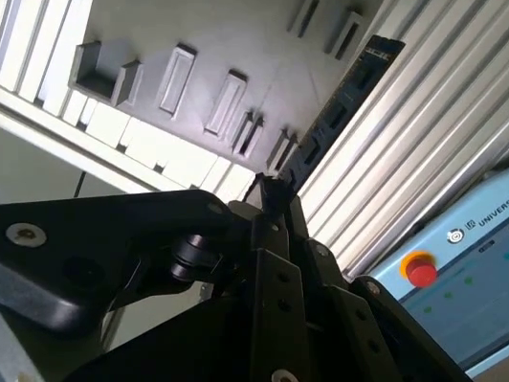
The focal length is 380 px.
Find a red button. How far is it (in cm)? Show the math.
Location: (421, 271)
Edge pixels: (406, 272), (436, 272)
Apparent size = 436 - 406 = 30 px
Physical size ~ 2.9 cm
Depth = focal length * physical size / apparent size = 380 * 2.9 / 30 = 36.7 cm
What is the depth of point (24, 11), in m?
0.305
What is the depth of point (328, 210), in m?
0.400
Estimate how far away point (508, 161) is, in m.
0.378
